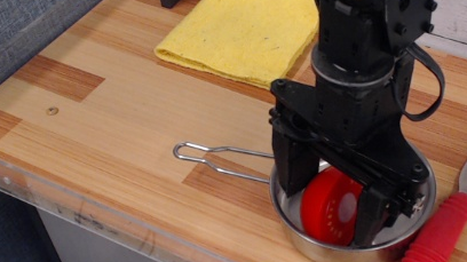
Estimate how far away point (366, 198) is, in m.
0.35
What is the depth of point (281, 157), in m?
0.39
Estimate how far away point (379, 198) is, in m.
0.35
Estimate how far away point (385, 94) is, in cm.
34.4
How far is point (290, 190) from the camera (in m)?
0.41
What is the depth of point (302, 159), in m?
0.40
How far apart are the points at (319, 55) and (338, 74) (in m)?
0.02
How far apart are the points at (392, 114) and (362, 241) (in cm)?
7.1
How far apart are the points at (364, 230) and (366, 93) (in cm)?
8.1
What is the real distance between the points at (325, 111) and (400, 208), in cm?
6.2
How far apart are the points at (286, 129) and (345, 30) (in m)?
0.09
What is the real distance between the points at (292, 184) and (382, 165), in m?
0.08
